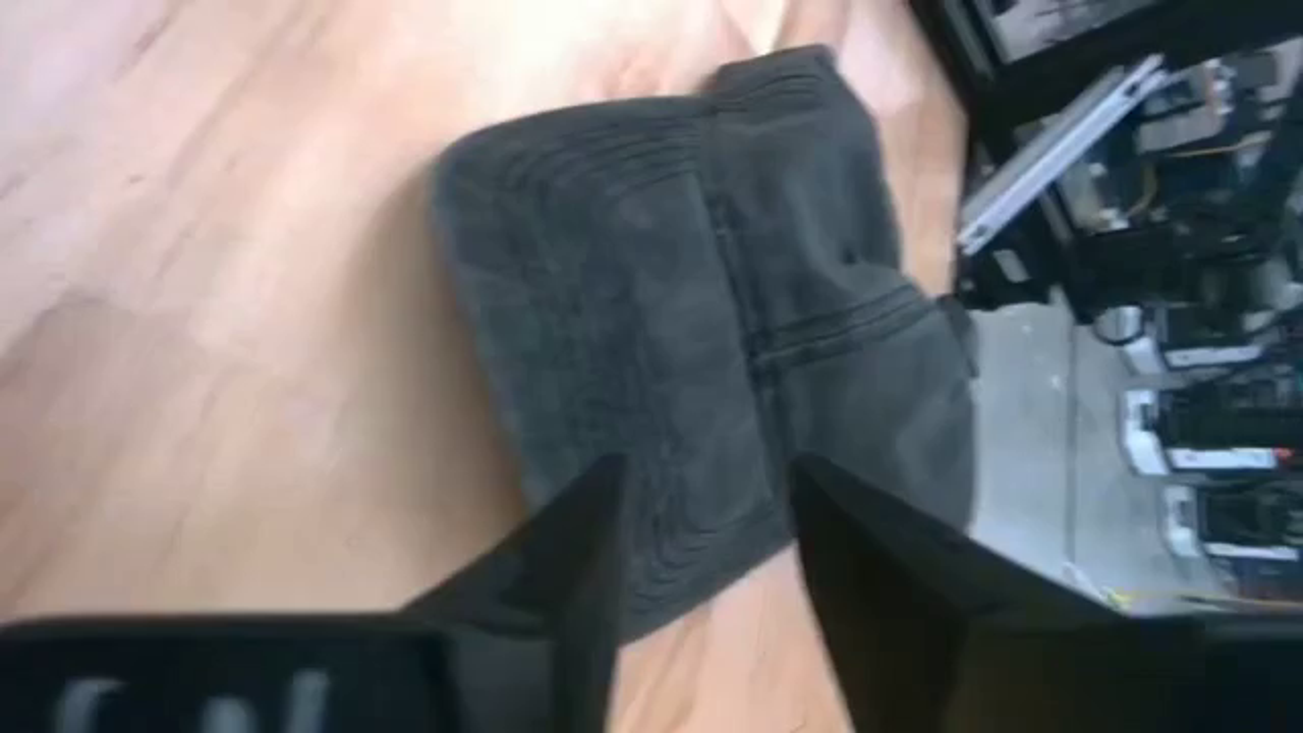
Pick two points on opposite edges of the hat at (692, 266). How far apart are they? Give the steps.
Actual size: about 13.1 cm
Endpoints: (636, 101), (786, 540)
Apparent size = sqrt((786 - 636)^2 + (540 - 101)^2) = 464 px
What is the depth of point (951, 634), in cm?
6.0
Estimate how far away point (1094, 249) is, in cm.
58.7
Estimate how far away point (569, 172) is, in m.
0.15
